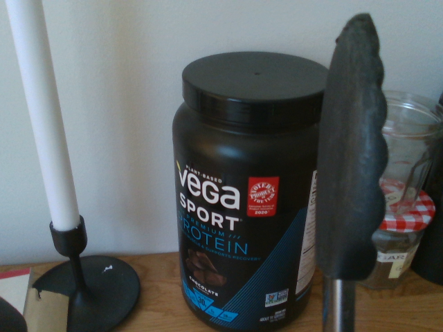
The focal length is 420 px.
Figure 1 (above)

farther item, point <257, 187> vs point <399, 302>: point <399, 302>
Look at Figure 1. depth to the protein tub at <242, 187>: 289 millimetres
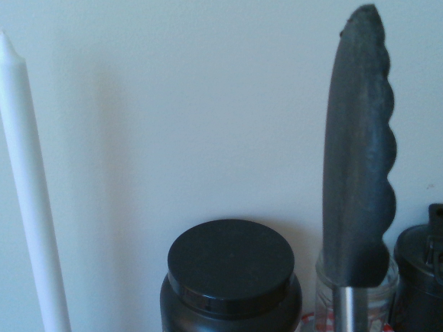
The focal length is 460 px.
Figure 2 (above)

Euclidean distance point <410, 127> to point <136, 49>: 291 millimetres
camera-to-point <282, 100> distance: 440 millimetres
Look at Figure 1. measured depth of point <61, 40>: 348 millimetres
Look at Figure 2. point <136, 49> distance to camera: 394 millimetres
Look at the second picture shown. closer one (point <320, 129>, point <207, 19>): point <207, 19>
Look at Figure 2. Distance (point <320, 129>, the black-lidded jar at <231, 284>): 179 millimetres
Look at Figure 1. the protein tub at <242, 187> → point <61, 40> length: 197 millimetres
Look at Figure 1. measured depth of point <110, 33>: 351 millimetres
